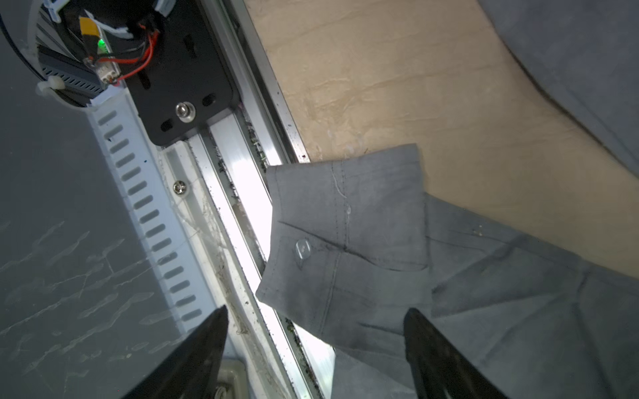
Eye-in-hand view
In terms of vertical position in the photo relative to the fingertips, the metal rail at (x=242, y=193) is further up.
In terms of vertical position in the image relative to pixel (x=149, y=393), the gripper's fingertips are further up.
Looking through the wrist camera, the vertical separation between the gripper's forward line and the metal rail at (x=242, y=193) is 0.7 in up.
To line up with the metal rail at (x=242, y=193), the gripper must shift left.
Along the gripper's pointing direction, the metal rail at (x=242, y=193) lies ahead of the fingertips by 3.3 in.
